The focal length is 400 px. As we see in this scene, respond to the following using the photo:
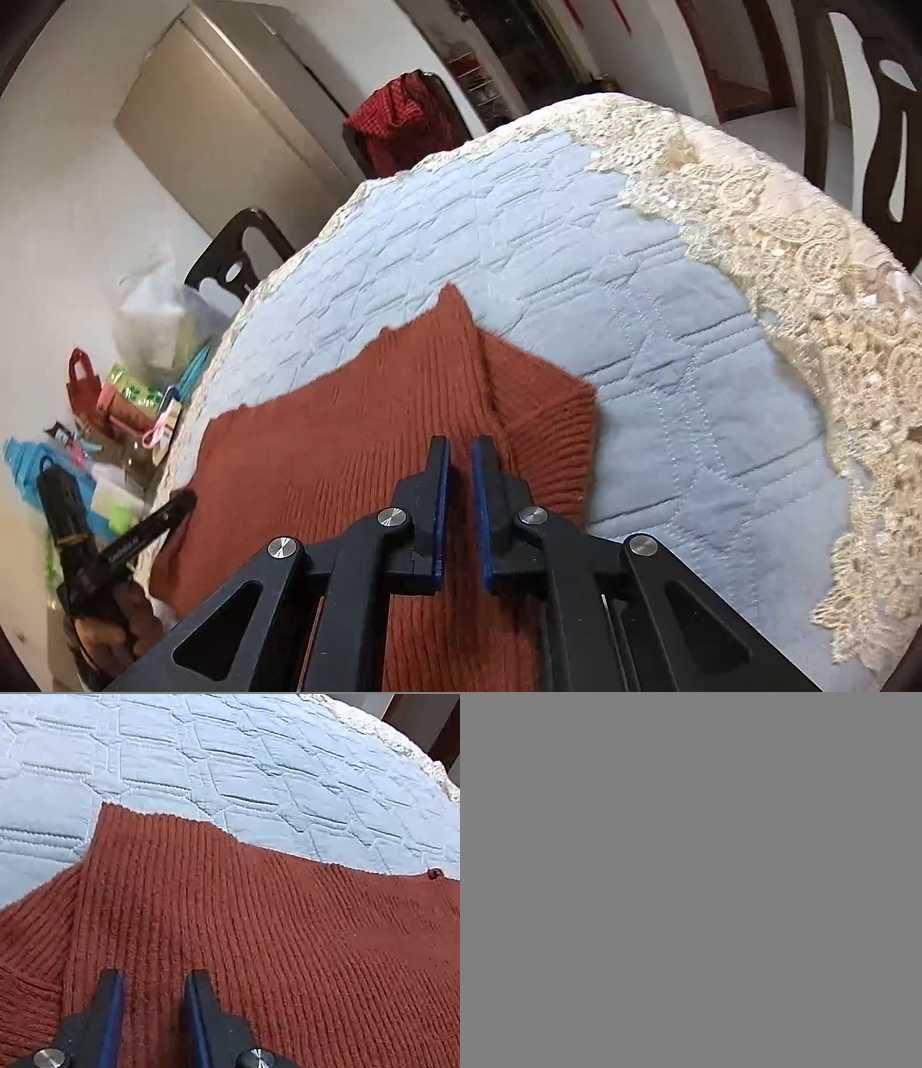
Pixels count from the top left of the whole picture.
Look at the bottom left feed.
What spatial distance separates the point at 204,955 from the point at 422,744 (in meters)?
3.107

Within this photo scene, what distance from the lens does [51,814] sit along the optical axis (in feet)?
0.605

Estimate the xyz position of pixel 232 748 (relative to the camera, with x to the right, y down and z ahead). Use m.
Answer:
(0.004, -0.102, 0.304)

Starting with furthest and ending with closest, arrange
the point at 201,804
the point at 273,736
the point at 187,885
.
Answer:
the point at 273,736 > the point at 201,804 > the point at 187,885

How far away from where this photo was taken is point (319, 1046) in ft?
0.442

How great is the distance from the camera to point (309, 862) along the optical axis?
0.221 meters

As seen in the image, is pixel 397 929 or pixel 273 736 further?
pixel 273 736

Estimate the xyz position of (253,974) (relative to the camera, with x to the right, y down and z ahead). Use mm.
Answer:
(9, 34, 147)

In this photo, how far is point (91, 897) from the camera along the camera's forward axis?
0.141 meters

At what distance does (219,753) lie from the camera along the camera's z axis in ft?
0.961

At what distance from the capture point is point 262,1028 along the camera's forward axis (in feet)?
0.433

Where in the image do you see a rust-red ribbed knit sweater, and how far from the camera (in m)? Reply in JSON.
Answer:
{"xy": [288, 950], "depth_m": 0.164}

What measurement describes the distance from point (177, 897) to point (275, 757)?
0.207m

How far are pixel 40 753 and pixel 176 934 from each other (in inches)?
5.94

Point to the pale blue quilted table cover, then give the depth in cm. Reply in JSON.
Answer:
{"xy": [26, 766], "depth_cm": 20.2}

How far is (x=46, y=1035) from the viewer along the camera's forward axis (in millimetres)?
104

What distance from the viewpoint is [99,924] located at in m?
0.135

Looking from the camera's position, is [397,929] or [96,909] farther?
[397,929]

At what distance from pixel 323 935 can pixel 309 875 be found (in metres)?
0.041
